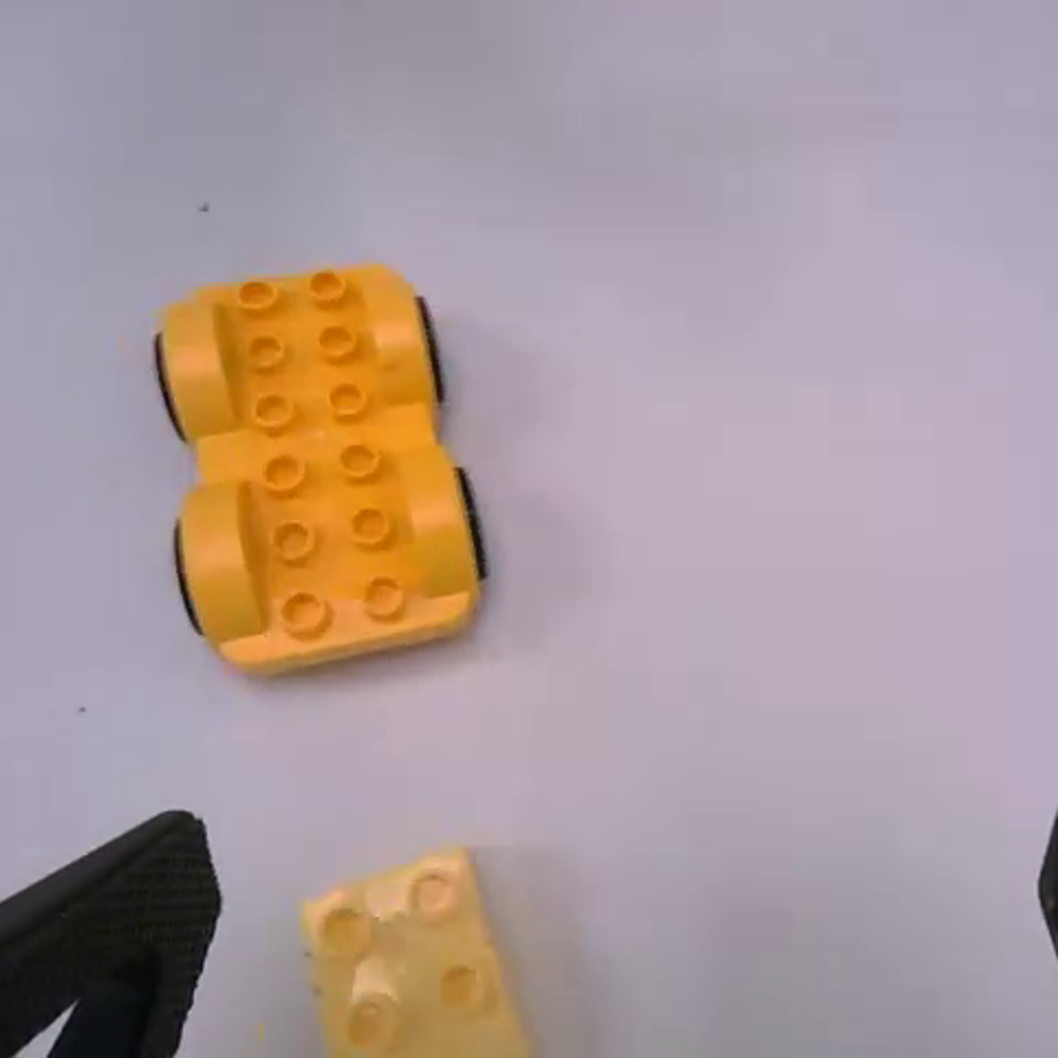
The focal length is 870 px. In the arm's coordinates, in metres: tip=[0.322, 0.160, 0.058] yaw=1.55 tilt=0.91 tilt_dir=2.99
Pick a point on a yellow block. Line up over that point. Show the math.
Yellow block: at (408, 979)
Where the gripper would land: (556, 900)
Offset right in the picture: about -0.028 m
Offset up in the picture: about -0.015 m
Picture right, in the arm's axes = (cos(yaw), sin(yaw)) = (cos(1.55), sin(1.55)) = (0.021, 1.000)
Picture up, in the arm's axes = (-sin(yaw), cos(yaw)) = (-1.000, 0.021)
Move = offset right * picture right + offset up * picture up = -0.028 * (0.021, 1.000) + (-0.015) * (-1.000, 0.021) = (0.014, -0.028) m
New position = tip + move = (0.322, 0.160) + (0.014, -0.028) = (0.336, 0.132) m
Length of the move = sqrt(0.014^2 + (-0.028)^2) = 0.031 m
Lined up to begin with (within 0.02 m)? 0.031 >= 0.02, so no
